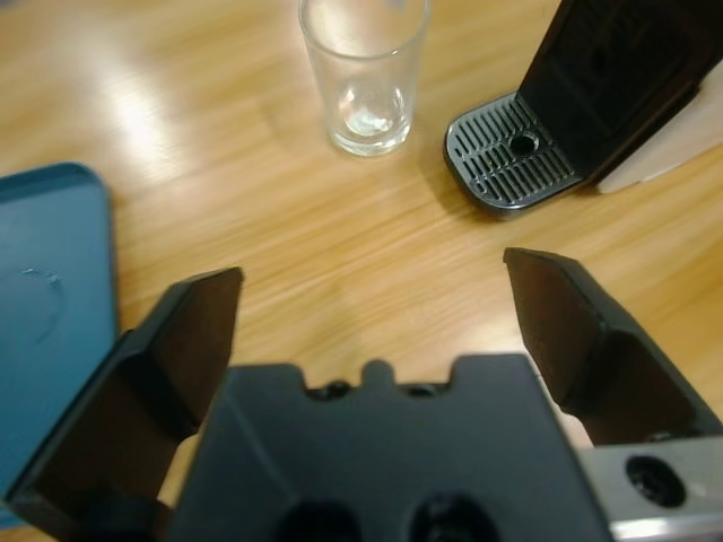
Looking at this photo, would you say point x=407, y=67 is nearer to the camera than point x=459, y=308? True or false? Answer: true
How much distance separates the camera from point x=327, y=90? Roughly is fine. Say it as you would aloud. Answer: twenty-one centimetres
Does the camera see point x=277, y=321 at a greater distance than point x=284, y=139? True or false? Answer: false
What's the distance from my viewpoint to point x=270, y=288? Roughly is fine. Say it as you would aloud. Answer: twenty-three centimetres
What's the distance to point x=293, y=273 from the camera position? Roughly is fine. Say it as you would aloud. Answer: twenty-four centimetres
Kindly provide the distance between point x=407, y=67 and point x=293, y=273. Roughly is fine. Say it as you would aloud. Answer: fifteen centimetres
